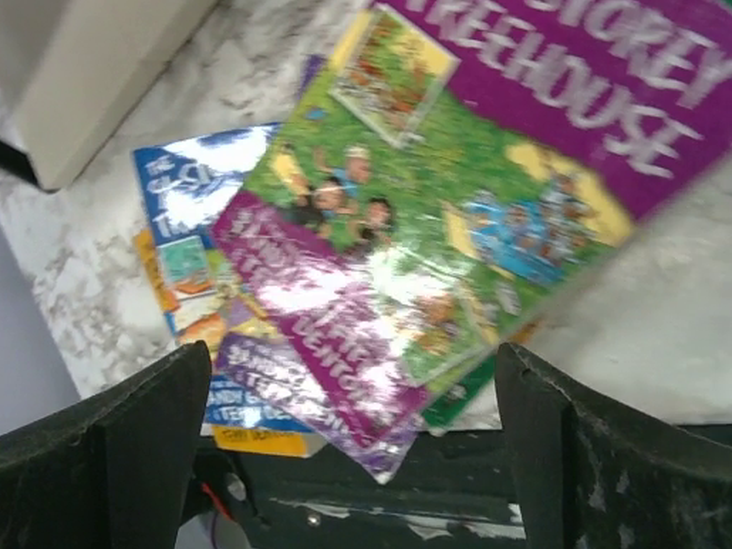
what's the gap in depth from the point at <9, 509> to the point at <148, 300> 466 mm
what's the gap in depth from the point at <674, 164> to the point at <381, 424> 75 mm
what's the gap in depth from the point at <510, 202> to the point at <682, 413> 56 mm
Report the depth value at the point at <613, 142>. 167 mm
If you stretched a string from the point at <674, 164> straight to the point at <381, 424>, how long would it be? 144 mm
